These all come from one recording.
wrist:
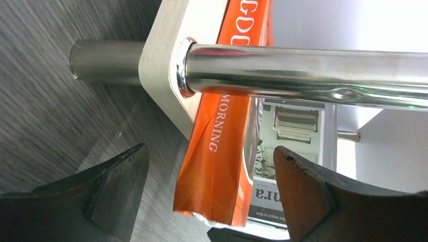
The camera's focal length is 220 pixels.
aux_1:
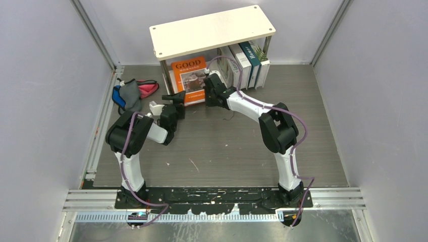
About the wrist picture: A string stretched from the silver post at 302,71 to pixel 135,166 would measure 4 inches.
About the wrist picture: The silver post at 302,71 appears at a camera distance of 4 inches.
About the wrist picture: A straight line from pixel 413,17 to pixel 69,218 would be 19 inches long.
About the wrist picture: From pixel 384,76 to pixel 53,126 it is 6 inches.
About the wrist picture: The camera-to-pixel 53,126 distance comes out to 4 inches.
